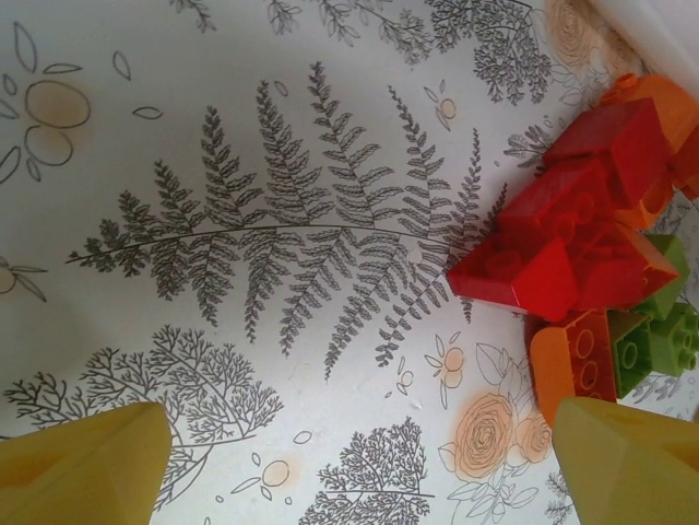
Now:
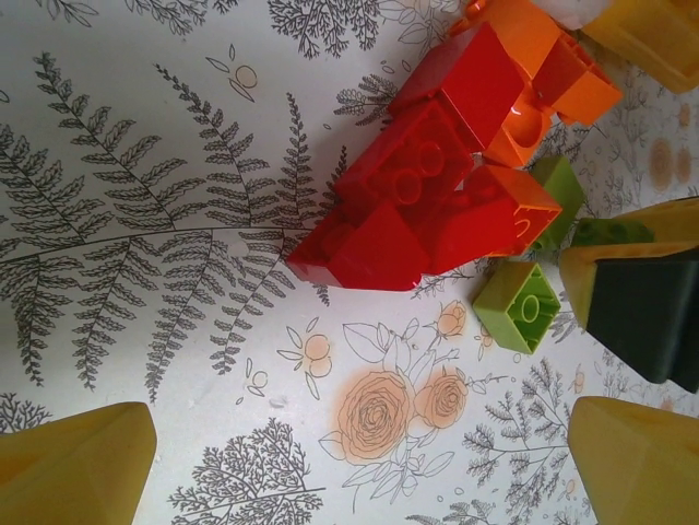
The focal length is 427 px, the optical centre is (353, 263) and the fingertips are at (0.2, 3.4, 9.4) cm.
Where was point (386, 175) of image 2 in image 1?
[553, 215]
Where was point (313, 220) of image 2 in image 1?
[472, 243]
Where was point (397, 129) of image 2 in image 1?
[561, 177]
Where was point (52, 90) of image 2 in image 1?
[316, 92]
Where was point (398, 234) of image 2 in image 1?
[562, 269]
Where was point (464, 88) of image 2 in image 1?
[627, 152]
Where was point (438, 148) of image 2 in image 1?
[591, 200]
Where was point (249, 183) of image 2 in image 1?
[433, 200]
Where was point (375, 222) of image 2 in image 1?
[548, 254]
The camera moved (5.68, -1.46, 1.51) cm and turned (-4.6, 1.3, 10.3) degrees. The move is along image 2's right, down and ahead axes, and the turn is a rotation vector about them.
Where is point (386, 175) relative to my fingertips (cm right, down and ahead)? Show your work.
In image 1: (553, 215)
Lens distortion: small
Corrected for the turn = (553, 215) rotated by (4.6, -1.3, -10.3) degrees = (529, 146)
Disparity in x = 529 − 386 = 143 px
Pixels from centre = 529 − 353 = 176 px
Depth = (focal length × move right − pixels from centre × move ahead) ÷ disparity = (427 × 5.68 − 176 × 1.51) ÷ 143 = (2425.36 − 265.76) ÷ 143 = 2159.6 ÷ 143 = 15.1 cm
Right of the camera = (x − centre x) × depth ÷ focal length = (386 − 353) × 15.1 ÷ 427 = 1.2 cm
Down from the camera = (y − centre y) × depth ÷ focal length = (175 − 263) × 15.1 ÷ 427 = -3.1 cm
From the fingertips = (right, down, depth) − fingertips = (1.2, -3.1, 15.1) − (0.2, 3.4, 9.4) = (1.0, -6.5, 5.7) cm
Between the fingers? no
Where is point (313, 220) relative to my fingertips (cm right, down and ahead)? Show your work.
In image 1: (472, 243)
Lens distortion: small
Corrected for the turn = (472, 243) rotated by (4.6, -1.3, -10.3) degrees = (454, 189)
Disparity in x = 454 − 313 = 141 px
Pixels from centre = 454 − 353 = 101 px
Depth = (focal length × move right − pixels from centre × move ahead) ÷ disparity = (427 × 5.68 − 101 × 1.51) ÷ 141 = (2425.36 − 152.51) ÷ 141 = 2272.85 ÷ 141 = 16.1 cm
Right of the camera = (x − centre x) × depth ÷ focal length = (313 − 353) × 16.1 ÷ 427 = -1.5 cm
Down from the camera = (y − centre y) × depth ÷ focal length = (220 − 263) × 16.1 ÷ 427 = -1.6 cm
From the fingertips = (right, down, depth) − fingertips = (-1.5, -1.6, 16.1) − (0.2, 3.4, 9.4) = (-1.7, -5.0, 6.7) cm
Between the fingers? no
